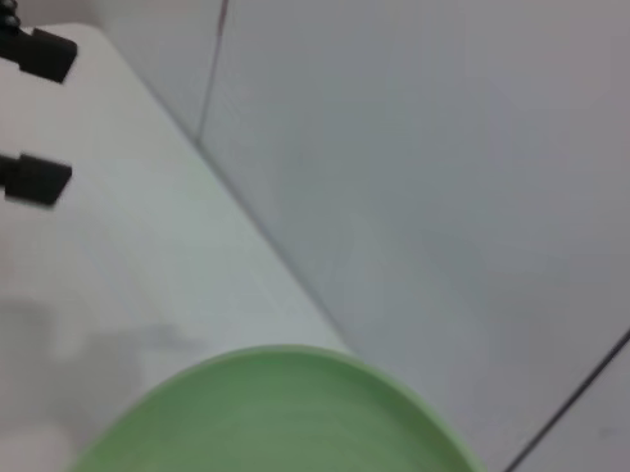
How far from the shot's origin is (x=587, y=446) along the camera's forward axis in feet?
1.48

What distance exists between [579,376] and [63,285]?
14.07 inches

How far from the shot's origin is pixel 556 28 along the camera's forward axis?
38.8cm

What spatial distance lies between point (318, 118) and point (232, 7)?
4.86 inches

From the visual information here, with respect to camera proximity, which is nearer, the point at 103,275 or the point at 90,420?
the point at 90,420

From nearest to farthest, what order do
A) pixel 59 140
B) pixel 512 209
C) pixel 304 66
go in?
pixel 512 209
pixel 304 66
pixel 59 140

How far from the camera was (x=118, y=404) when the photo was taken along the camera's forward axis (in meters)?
0.51

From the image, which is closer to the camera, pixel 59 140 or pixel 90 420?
pixel 90 420

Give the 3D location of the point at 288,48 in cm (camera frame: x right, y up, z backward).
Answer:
(-2.0, 13.7, -56.2)

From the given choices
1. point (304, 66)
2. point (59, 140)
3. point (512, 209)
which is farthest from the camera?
point (59, 140)

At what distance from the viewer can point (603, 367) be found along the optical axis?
0.42 meters

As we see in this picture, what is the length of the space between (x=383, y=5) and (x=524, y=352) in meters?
0.23

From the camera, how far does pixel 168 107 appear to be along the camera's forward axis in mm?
735

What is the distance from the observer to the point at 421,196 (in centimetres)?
49.6

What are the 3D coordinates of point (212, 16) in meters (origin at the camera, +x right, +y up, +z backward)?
(-0.083, 0.178, -0.629)

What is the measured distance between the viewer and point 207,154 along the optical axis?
0.70 m

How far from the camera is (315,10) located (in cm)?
52.8

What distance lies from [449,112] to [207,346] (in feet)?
0.80

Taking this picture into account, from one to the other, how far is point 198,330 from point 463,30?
287 millimetres

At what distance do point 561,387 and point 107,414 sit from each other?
28.2 cm

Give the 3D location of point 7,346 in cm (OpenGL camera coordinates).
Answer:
(-20.2, -7.3, -52.0)

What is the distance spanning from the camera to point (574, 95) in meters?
0.39
